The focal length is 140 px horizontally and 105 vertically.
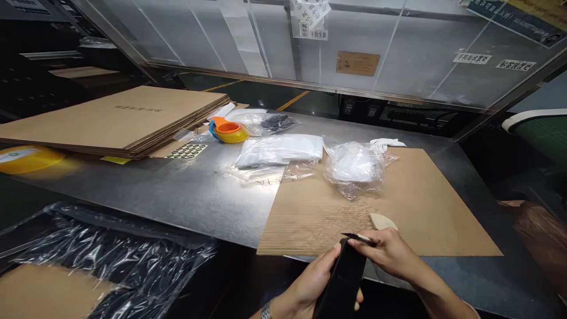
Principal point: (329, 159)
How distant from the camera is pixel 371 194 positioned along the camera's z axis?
0.407 meters

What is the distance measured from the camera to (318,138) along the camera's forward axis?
1.764ft

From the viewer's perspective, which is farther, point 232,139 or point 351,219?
point 232,139

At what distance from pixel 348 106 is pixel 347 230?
875 mm

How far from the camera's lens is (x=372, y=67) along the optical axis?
50.4cm

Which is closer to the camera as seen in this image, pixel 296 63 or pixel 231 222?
pixel 231 222

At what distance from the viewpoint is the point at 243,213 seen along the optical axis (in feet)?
1.163

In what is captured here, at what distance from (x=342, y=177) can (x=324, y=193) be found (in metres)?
0.080

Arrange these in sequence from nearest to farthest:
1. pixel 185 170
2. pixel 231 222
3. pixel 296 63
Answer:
pixel 231 222
pixel 185 170
pixel 296 63

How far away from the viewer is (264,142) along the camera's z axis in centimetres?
49.6

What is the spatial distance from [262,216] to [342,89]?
649 mm

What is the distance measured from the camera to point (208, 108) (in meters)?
0.633

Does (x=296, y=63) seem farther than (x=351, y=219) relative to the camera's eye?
Yes

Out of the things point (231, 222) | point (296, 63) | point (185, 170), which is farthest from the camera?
point (296, 63)

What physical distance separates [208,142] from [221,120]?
0.419 feet

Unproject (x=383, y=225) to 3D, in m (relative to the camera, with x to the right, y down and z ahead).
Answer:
(0.129, 0.210, 0.335)

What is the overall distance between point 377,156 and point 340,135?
22.1cm

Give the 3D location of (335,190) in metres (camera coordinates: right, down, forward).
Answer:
(0.018, 0.120, 0.406)

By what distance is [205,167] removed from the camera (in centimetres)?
45.2

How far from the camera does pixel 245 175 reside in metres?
0.432

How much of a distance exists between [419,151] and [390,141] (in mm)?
130

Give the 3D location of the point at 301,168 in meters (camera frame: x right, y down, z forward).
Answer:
(-0.091, 0.040, 0.463)

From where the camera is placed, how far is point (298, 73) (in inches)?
22.31
